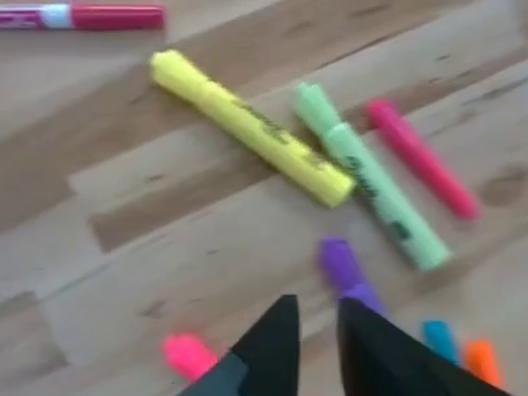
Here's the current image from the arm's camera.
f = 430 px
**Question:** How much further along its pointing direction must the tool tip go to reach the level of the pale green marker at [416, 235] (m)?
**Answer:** 0.124 meters

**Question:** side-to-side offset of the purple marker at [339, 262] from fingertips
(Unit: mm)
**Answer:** Right: 18 millimeters

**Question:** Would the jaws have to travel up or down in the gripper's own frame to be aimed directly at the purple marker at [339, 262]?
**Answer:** Down

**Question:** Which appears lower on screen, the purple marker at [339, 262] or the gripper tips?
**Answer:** The gripper tips

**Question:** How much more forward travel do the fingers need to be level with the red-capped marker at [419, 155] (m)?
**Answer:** 0.150 meters

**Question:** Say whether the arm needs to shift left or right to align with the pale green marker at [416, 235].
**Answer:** Right

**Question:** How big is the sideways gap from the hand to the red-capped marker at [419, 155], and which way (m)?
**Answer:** Right: 0.065 meters

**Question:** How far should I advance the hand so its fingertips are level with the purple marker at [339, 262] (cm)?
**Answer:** 11.6 centimeters

